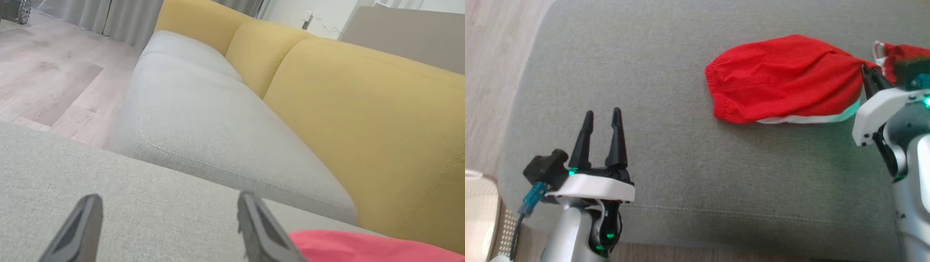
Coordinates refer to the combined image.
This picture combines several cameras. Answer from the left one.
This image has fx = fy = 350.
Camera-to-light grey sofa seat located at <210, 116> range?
0.857 m
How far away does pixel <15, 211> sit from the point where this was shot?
0.287 m
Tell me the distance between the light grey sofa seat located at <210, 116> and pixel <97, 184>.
0.500 m
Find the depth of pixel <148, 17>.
3.365 m
